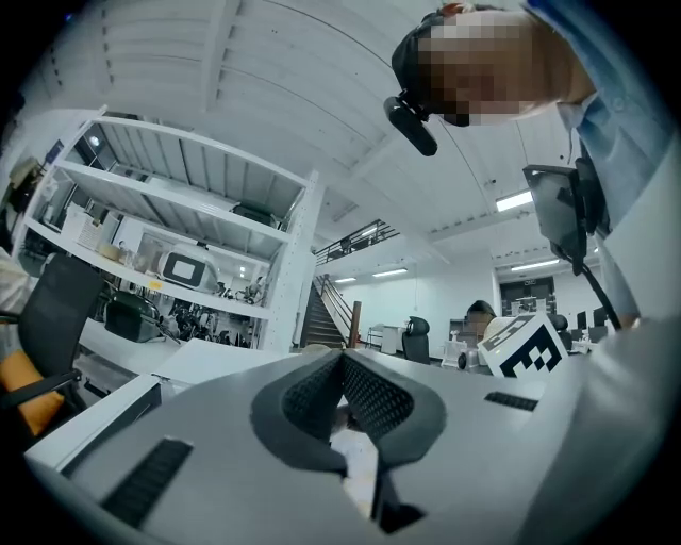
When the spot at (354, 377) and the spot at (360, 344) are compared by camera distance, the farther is the spot at (360, 344).
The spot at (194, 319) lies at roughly 1.18 m from the camera.
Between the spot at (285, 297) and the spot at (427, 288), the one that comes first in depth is the spot at (285, 297).
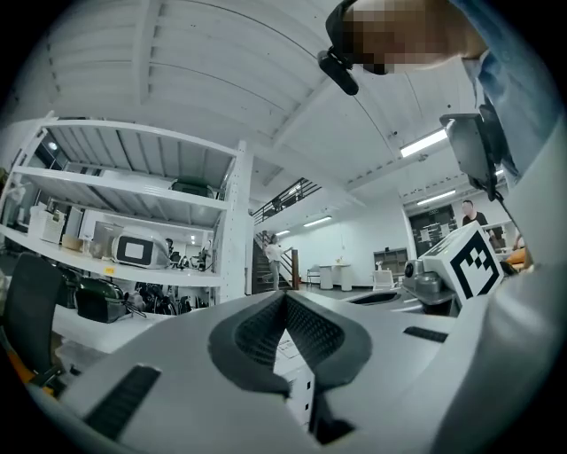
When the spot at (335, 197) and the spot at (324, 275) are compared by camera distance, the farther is the spot at (324, 275).
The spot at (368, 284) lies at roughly 3.10 m from the camera.
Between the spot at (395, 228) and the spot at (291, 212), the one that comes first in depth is the spot at (395, 228).
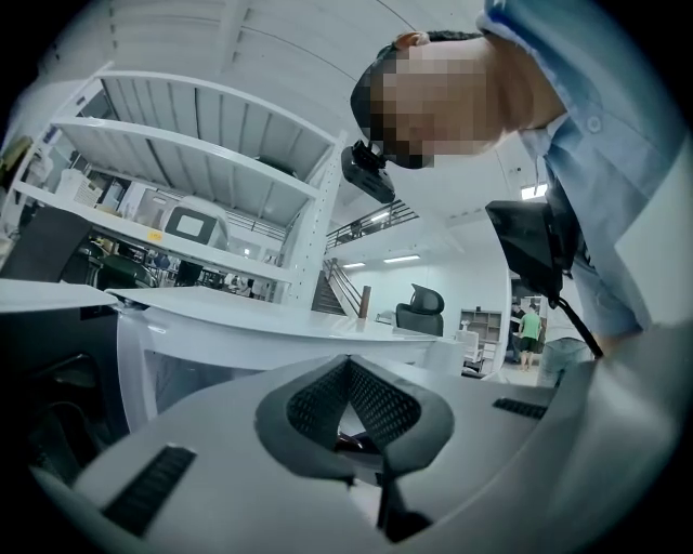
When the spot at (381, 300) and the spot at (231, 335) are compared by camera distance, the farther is the spot at (381, 300).
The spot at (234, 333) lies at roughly 0.10 m from the camera.
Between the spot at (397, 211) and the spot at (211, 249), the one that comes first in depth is the spot at (211, 249).
